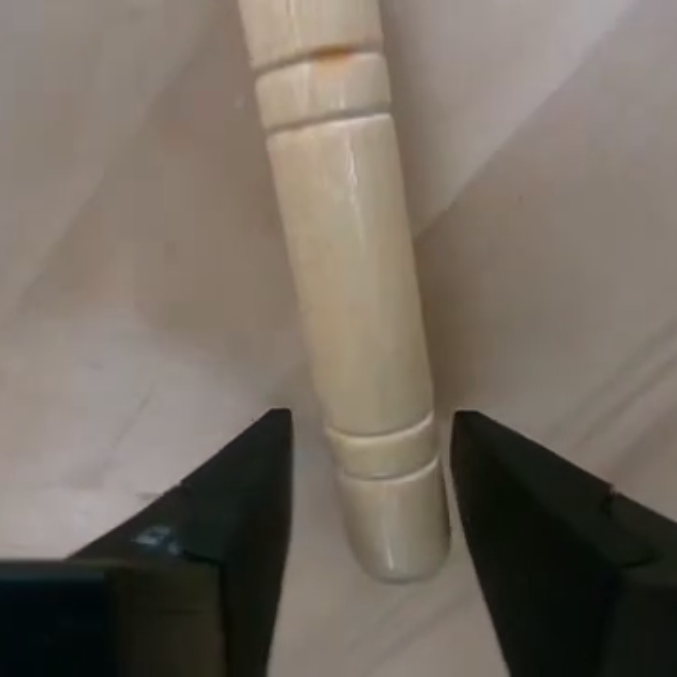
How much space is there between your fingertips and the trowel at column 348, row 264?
4.4 cm
